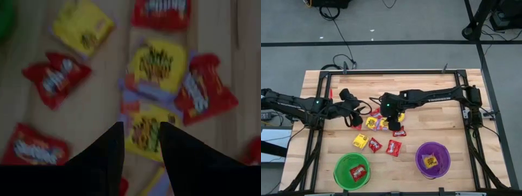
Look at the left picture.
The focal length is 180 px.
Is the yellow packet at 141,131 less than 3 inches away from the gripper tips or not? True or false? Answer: false
